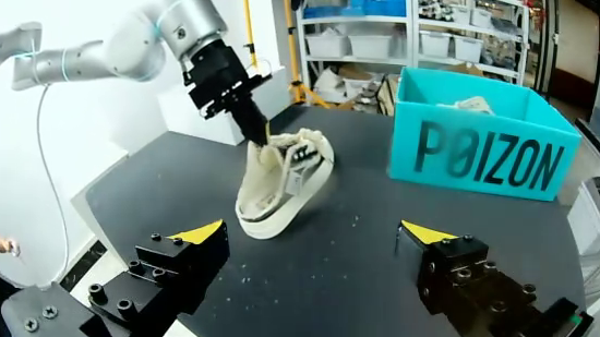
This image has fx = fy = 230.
> Would the shoe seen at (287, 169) turn out narrow enough for fingers spreading to 10 in? Answer in JSON.
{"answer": true}
> which direction in depth does the teal shoebox travel to get to the white box seen at (435, 41): farther from the camera or closer to it? Answer in JSON.
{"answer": "farther"}
> Using the shoe as the baseline, is the white box seen at (435, 41) farther from the camera or closer to it? Answer in JSON.
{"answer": "farther"}
> left or right: which way must the white box seen at (435, 41) shift to be centred horizontally in the frame? Answer in JSON.
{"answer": "left"}
> Pretend the robot grabs the shoe and brings it to the white box seen at (435, 41). Does the gripper carry it left or right in the frame? Answer in JSON.
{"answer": "right"}
